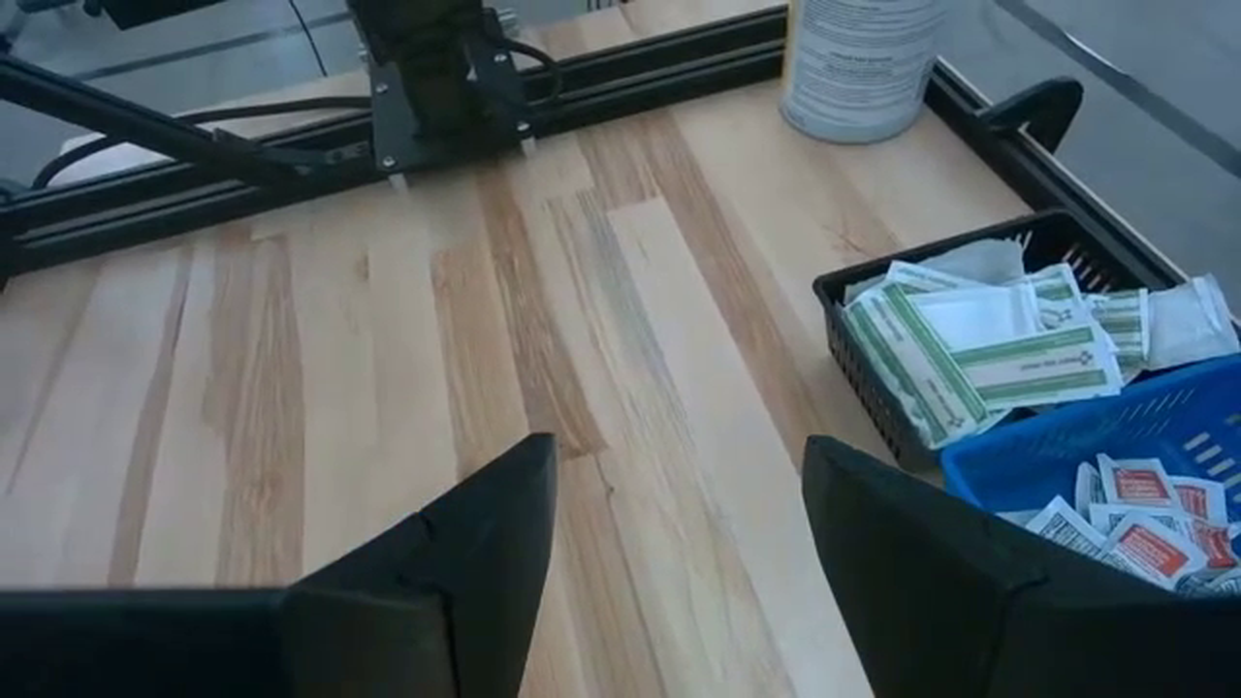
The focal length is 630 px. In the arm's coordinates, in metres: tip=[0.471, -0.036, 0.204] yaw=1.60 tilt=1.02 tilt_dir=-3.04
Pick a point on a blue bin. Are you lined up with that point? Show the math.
Blue bin: at (1170, 419)
Where the gripper would land if lowered vertically: (696, 684)
Error right in the image ≈ 0.234 m
Error up in the image ≈ 0.106 m
Image right, in the arm's axes = (cos(yaw), sin(yaw)) = (cos(1.60), sin(1.60)) = (-0.029, 1.000)
Image up, in the arm's axes = (-sin(yaw), cos(yaw)) = (-1.000, -0.029)
Move = error right · image right + error up · image up = 0.234 · (-0.029, 1.000) + 0.106 · (-1.000, -0.029) = (-0.113, 0.231) m
Target = tip + move = (0.471, -0.036) + (-0.113, 0.231) = (0.358, 0.195) m
Distance to move = √((-0.113)² + 0.231²) = 0.257 m
Lined up (within 0.02 m)? 0.257 ≥ 0.02, so no
